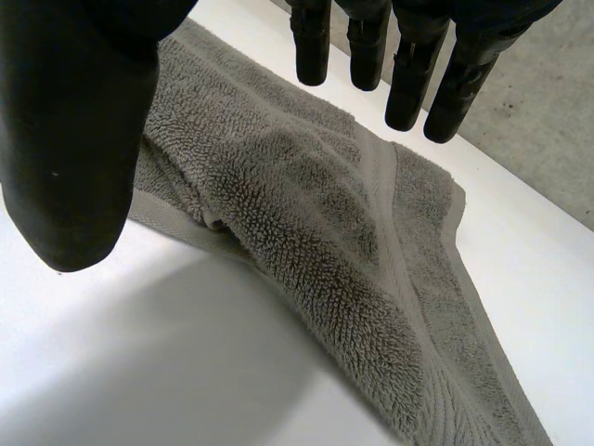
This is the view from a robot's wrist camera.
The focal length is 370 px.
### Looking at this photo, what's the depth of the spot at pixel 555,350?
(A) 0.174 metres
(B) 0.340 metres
(B) 0.340 metres

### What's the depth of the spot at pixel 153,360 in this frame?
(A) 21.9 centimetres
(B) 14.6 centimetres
(A) 21.9 centimetres

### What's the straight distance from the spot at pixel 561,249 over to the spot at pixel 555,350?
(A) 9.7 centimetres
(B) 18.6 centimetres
(B) 18.6 centimetres

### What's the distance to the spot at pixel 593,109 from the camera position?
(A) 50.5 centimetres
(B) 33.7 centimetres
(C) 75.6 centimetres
(A) 50.5 centimetres

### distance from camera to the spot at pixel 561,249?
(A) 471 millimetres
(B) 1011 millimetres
(A) 471 millimetres

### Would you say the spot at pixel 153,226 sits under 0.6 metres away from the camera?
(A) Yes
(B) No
(A) Yes

